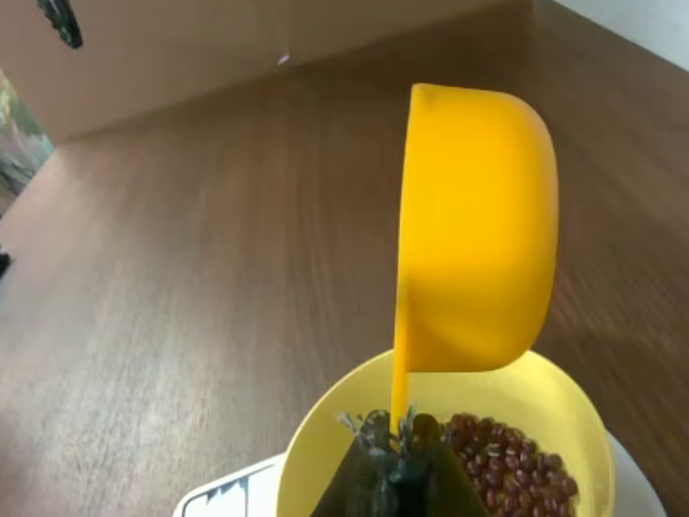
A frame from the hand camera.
(1) distance from camera to pixel <152, 310>, in centimeters?
Solution: Roughly 47.9 cm
(2) From the camera, how far is pixel <618, 67>, in centimeters?
Solution: Roughly 57.1 cm
(3) Camera distance of pixel <327, 82>, in centimeters?
Solution: Roughly 79.2 cm
(4) Is pixel <211, 97> more remote from the camera than pixel <557, 147>?
Solution: Yes
(5) How far into the scene is pixel <609, 165>, counting from the camera, in centimeters?
Solution: Roughly 43.9 cm
(6) How far away from the viewer does pixel <647, 172> sit, in centimeters?
Solution: Roughly 41.6 cm
